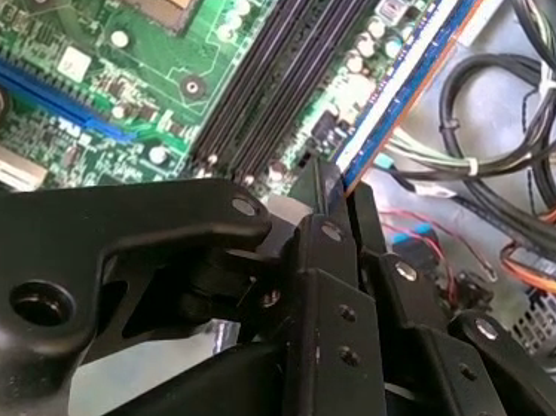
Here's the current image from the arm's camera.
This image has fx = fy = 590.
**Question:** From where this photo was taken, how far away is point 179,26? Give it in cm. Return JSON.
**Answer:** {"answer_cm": 26.6}

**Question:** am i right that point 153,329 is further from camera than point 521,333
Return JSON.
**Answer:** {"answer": false}

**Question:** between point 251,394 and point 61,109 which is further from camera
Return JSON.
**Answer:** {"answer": "point 61,109"}

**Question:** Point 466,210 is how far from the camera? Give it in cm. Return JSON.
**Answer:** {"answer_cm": 31.5}

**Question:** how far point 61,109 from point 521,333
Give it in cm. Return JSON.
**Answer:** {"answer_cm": 27.6}

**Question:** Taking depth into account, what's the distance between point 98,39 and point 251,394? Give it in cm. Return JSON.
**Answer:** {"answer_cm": 23.3}

